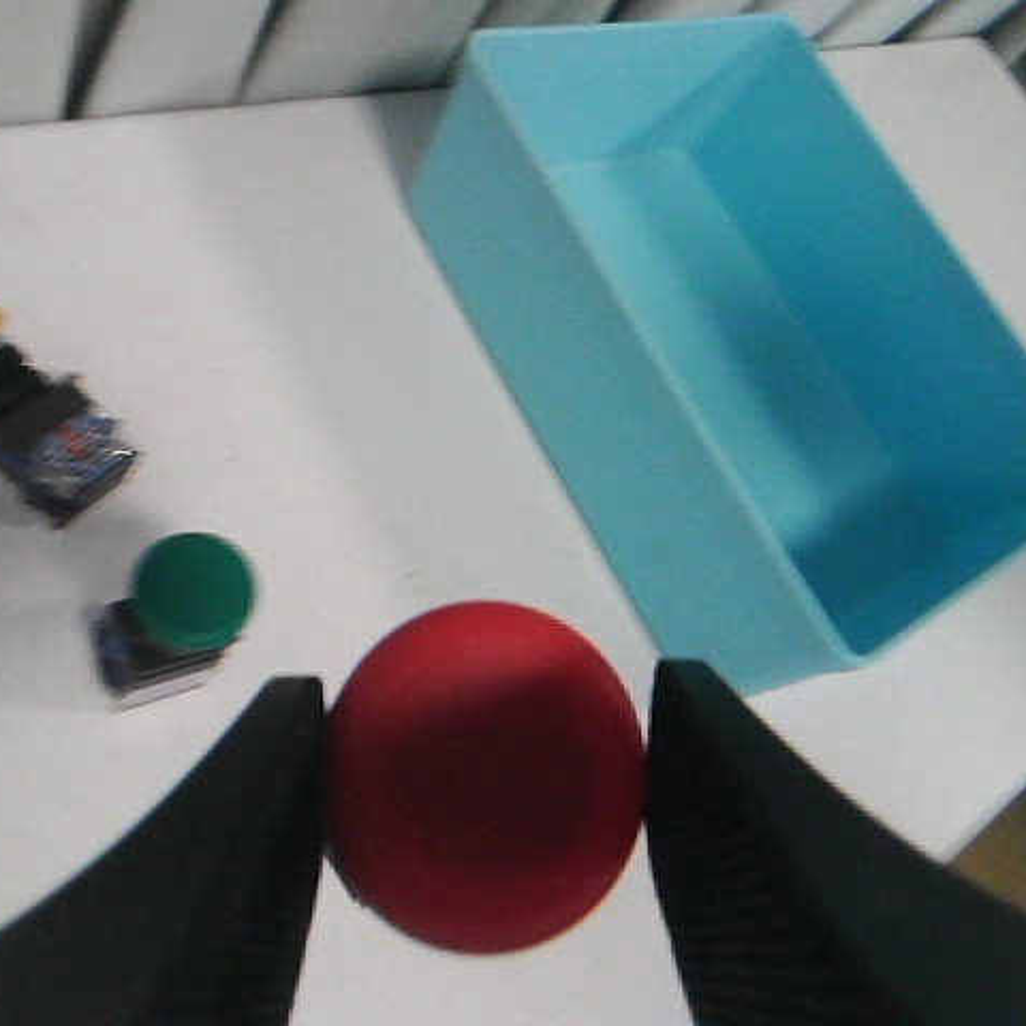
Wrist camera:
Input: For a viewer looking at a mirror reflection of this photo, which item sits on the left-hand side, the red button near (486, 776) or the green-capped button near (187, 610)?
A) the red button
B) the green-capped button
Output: A
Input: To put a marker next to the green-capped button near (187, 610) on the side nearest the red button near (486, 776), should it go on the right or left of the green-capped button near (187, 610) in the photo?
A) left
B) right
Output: B
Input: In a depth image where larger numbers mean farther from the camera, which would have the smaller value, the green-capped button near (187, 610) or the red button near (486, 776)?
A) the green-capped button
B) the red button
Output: B
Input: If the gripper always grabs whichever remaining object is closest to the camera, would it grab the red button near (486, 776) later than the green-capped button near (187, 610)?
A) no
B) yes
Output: A
